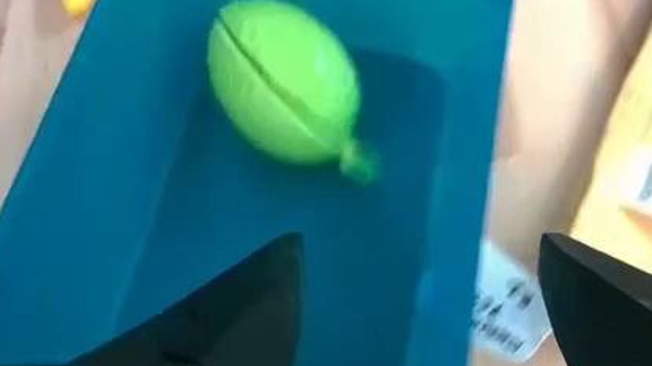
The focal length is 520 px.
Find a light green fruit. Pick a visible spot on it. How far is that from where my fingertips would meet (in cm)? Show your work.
Where the fingertips would meet: at (438, 254), depth ≈ 10.9 cm
Light green fruit: at (284, 81), depth ≈ 17.1 cm
Forward = object depth - fingertip depth = 17.1 - 10.9 = 6.2 cm
Right of the fingertips ≈ -4.5 cm
Down from the fingertips ≈ -4.7 cm
Straight-line distance = √(forward² + right² + down²) = √(6.2² + (-4.5)² + (-4.7)²) = 9.0 cm
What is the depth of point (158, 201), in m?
0.20
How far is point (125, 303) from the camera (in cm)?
18.7
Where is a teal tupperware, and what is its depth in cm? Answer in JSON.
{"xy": [122, 201], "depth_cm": 18.1}
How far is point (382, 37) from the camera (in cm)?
22.3
